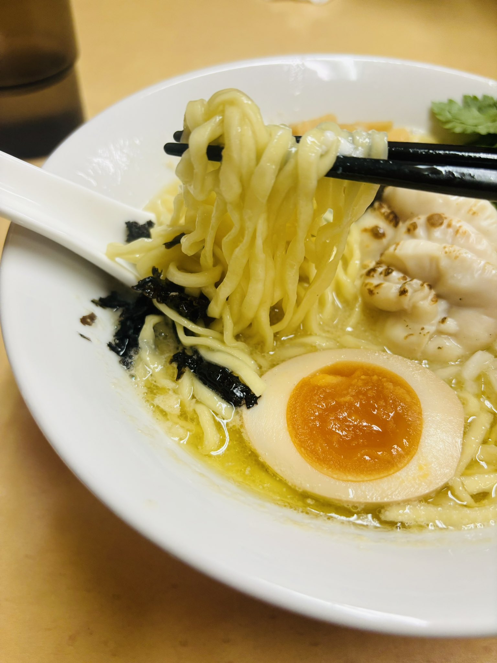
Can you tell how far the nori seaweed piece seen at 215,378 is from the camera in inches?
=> 7.1 inches
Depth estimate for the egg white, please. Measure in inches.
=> 6.3 inches
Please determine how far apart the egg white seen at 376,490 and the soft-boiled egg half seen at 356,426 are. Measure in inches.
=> 0.6 inches
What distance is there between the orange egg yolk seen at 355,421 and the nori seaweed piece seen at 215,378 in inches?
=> 1.5 inches
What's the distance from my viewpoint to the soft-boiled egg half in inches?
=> 6.6 inches
